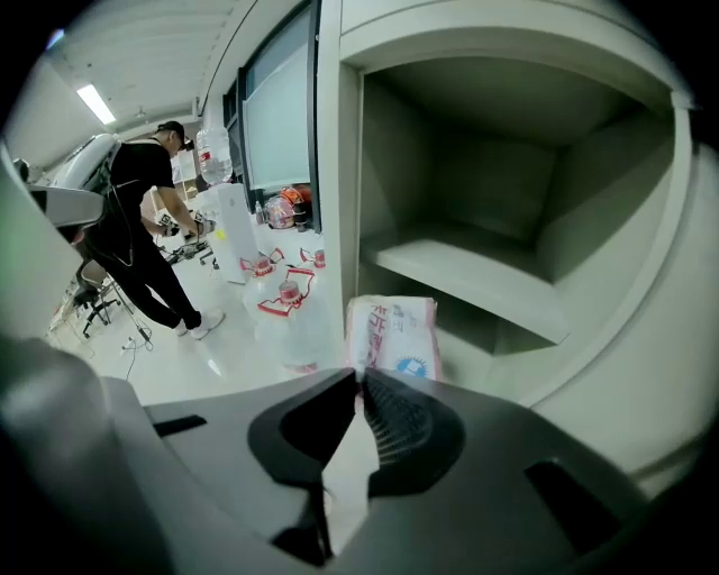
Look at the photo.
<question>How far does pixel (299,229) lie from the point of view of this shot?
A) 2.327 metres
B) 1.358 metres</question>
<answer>B</answer>
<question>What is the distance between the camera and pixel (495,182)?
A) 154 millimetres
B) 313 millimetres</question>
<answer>B</answer>
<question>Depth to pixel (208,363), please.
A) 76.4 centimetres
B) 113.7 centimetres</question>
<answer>A</answer>
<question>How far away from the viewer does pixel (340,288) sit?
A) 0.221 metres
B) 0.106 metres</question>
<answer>A</answer>
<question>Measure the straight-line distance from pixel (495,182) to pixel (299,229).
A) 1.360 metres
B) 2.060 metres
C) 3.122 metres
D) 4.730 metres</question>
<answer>A</answer>
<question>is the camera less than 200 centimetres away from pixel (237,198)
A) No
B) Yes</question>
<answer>B</answer>
